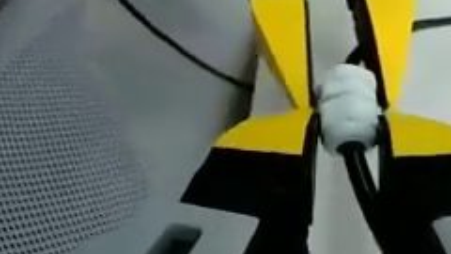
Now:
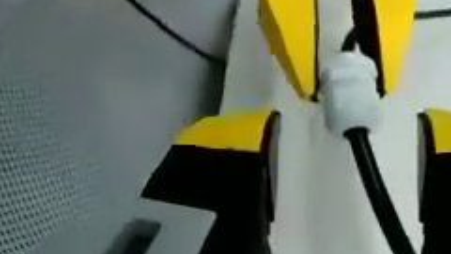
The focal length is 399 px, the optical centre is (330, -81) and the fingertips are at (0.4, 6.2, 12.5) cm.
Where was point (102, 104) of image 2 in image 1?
[127, 129]
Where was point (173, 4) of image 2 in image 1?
[197, 33]
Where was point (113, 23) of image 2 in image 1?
[137, 53]
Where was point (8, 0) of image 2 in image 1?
[26, 29]
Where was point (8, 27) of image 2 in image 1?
[27, 54]
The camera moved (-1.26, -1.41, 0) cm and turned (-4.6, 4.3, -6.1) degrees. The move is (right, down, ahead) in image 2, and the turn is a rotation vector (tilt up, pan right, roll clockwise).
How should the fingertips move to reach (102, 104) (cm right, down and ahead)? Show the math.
Match in image 1: (127, 129)
Lens distortion: noticeable, but triangulation still works here
With the camera's turn undone = (127, 129) rotated by (4.6, -4.3, 6.1) degrees = (76, 74)
Disparity in y = 74 - 104 = -30 px
Pixels from centre = 74 - (-81) = 155 px
Depth = (focal length * move down - pixels from centre * move ahead) / disparity = (399 * (-1.41) - 155 * 0) / (-30) = (-562.59 - 0) / (-30) = -562.59 / (-30) = 18.8 cm
Right of the camera ~ -13.4 cm
Down from the camera ~ 10.9 cm
From the fingertips = (right, down, depth) - fingertips = (-13.4, 10.9, 18.8) - (0.4, 6.2, 12.5) = (-13.8, 4.7, 6.3) cm
Is that point where the fingertips would close? no
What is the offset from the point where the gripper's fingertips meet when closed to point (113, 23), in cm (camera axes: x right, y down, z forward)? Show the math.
Match in image 1: (137, 53)
Lens distortion: noticeable, but triangulation still works here
With the camera's turn undone = (137, 53) rotated by (4.6, -4.3, 6.1) degrees = (91, 0)
Disparity in y = 0 - 23 = -23 px
Pixels from centre = 0 - (-81) = 81 px
Depth = (focal length * move down - pixels from centre * move ahead) / disparity = (399 * (-1.41) - 81 * 0) / (-23) = (-562.59 - 0) / (-23) = -562.59 / (-23) = 24.5 cm
Right of the camera ~ -15.3 cm
Down from the camera ~ 7.3 cm
From the fingertips = (right, down, depth) - fingertips = (-15.3, 7.3, 24.5) - (0.4, 6.2, 12.5) = (-15.7, 1.1, 12.0) cm
Is that point where the fingertips would close? no
